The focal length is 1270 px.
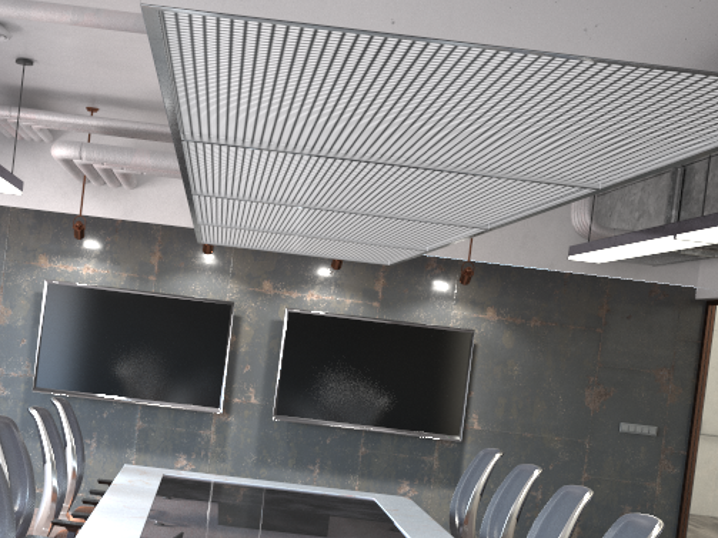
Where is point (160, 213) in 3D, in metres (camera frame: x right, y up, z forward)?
(-1.69, 0.48, 10.75)

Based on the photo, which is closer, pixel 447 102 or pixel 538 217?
pixel 447 102

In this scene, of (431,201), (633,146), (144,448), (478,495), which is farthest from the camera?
(144,448)

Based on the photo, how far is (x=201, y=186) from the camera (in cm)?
539

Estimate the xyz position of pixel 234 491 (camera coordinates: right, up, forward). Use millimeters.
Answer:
(-748, -1346, 7560)

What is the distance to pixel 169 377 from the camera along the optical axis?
1057 cm

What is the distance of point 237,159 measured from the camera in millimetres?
4420

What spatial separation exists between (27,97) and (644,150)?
738cm

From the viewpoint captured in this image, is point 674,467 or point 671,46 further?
point 674,467

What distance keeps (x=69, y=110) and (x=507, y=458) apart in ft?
15.5

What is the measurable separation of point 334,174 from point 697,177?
16.1ft

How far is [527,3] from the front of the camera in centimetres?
240

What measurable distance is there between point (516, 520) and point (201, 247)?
15.5 ft

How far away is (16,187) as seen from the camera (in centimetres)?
811

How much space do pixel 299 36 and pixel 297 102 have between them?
0.70 m

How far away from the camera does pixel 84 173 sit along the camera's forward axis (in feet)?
32.3

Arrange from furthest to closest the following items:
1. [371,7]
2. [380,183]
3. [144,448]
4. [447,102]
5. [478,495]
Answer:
[144,448] > [478,495] > [380,183] > [447,102] > [371,7]

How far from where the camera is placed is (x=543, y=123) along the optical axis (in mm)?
3198

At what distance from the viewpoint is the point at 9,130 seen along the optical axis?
10.1 m

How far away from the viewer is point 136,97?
31.0 feet

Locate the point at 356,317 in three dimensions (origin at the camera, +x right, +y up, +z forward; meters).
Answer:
(-0.03, -0.41, 10.76)

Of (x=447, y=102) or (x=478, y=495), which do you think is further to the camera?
(x=478, y=495)

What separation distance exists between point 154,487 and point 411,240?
2.07 metres
